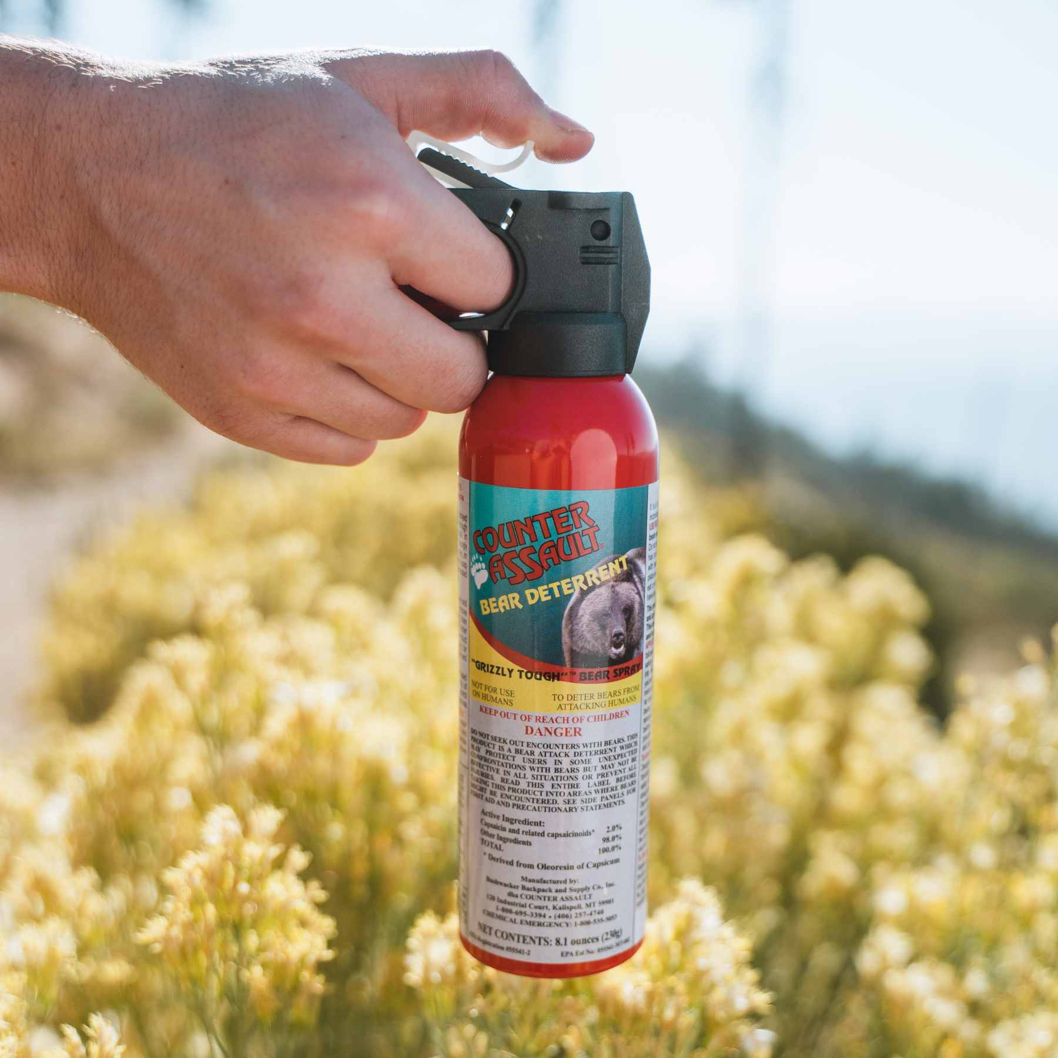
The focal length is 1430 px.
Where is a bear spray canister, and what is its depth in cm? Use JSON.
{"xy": [558, 587], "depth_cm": 38.0}
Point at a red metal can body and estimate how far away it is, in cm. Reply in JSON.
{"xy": [556, 459], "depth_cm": 37.5}
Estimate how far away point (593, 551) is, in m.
0.380
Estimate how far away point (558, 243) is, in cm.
37.9
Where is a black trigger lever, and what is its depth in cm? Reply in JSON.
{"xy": [458, 169], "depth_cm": 38.6}
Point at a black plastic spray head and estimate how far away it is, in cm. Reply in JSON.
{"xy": [560, 274], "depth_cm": 38.2}
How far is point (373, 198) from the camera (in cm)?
34.3
